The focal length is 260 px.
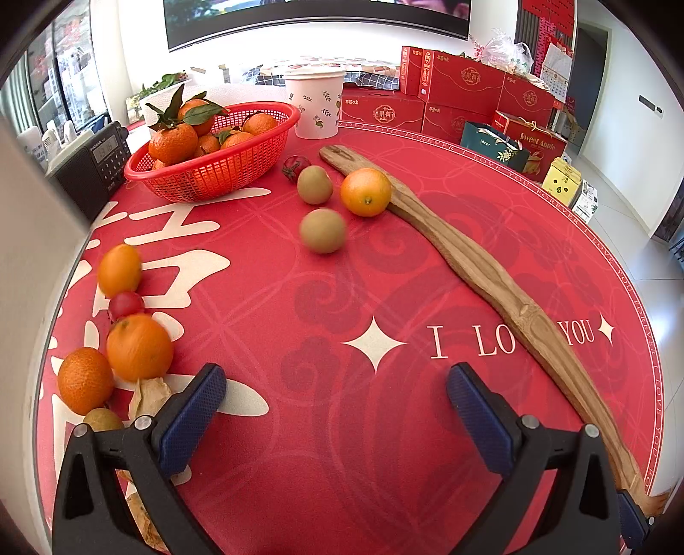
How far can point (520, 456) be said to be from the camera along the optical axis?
4.9cm

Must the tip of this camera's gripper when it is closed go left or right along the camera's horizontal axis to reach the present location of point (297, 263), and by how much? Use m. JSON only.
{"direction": "left", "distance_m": 0.022}

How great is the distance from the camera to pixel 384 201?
156 mm

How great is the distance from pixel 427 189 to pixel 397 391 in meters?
0.17

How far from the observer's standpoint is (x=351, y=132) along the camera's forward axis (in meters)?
0.28

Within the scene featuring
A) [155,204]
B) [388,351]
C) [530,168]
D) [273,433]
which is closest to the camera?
[273,433]

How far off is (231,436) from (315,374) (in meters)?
0.05

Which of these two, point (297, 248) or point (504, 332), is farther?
point (297, 248)

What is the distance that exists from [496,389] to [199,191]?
23.5 cm

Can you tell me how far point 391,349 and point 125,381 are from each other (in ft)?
0.43

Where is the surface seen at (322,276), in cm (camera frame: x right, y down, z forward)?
(-0.7, -0.9, 14.7)

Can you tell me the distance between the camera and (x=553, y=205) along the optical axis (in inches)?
8.25

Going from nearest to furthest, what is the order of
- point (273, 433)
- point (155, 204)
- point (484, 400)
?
1. point (484, 400)
2. point (273, 433)
3. point (155, 204)

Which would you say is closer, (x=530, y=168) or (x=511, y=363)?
(x=511, y=363)

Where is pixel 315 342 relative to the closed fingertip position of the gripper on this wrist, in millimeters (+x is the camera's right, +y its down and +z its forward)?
(-9, -11, -7)

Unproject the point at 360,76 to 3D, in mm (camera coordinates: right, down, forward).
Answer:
(127, -1109, 1009)

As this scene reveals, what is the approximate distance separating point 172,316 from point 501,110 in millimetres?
1524

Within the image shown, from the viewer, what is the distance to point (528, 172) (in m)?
1.03

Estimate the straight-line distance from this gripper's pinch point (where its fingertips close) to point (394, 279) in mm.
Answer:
56

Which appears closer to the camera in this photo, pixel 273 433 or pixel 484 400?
pixel 484 400

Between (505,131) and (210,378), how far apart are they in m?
1.38

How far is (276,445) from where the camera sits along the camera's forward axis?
0.311 ft

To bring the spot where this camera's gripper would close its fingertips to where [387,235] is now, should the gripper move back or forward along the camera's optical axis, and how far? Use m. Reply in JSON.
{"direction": "forward", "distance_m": 0.036}

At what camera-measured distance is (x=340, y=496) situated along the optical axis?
0.270 feet

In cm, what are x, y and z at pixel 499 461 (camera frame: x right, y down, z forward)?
(5.0, 5.2, 5.6)

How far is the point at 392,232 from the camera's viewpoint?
0.17 m

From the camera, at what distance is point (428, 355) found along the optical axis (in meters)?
0.12
